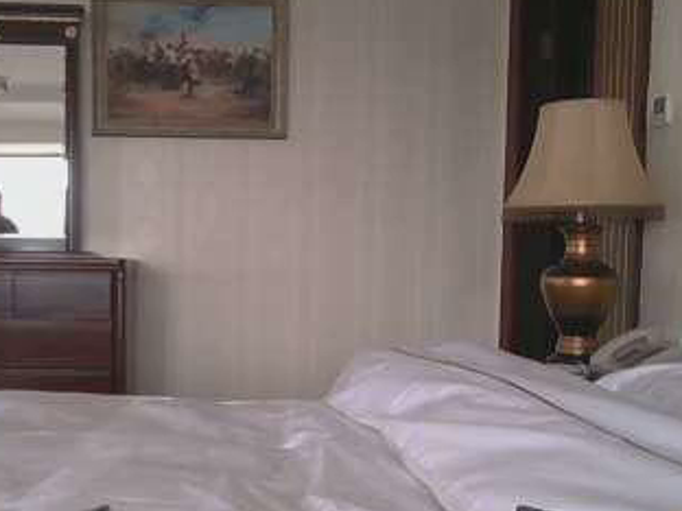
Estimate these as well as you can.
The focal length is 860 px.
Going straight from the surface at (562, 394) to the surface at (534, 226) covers 2.66 meters.
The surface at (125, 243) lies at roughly 3.49 meters from the camera.
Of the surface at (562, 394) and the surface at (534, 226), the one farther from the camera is the surface at (534, 226).
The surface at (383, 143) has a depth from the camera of 3.66 meters.
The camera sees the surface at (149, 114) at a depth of 3.50 meters.
